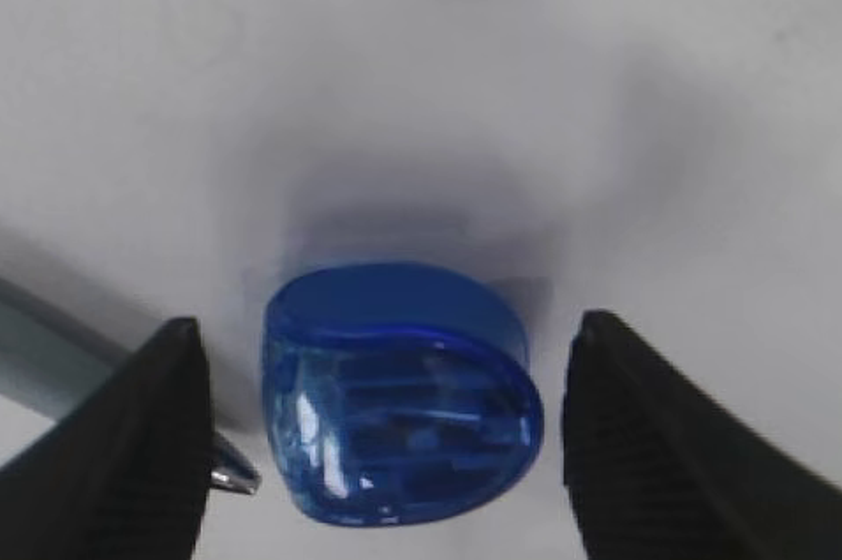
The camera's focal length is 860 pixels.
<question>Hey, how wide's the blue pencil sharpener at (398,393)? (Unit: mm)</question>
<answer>I'd put it at 38 mm.</answer>
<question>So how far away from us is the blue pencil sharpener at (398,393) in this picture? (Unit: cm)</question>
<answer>Its depth is about 12.1 cm.</answer>
